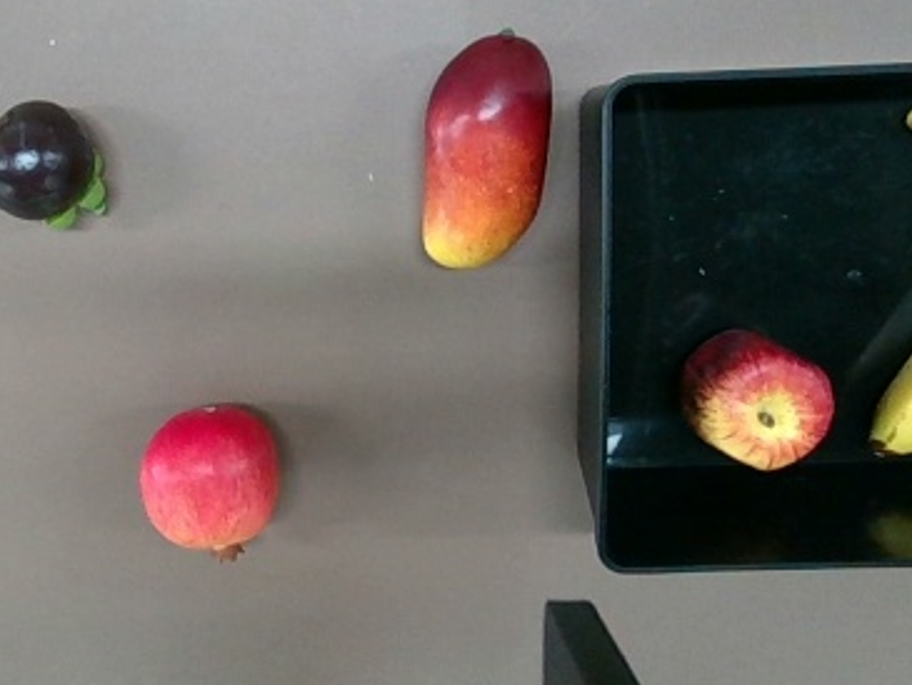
<question>The red apple at pixel 758,401 sideways from the fingers: how far?</question>
<answer>right by 23.1 cm</answer>
<question>how much further forward from the fingertips to the red apple at pixel 758,401</question>
<answer>approximately 32.7 cm</answer>
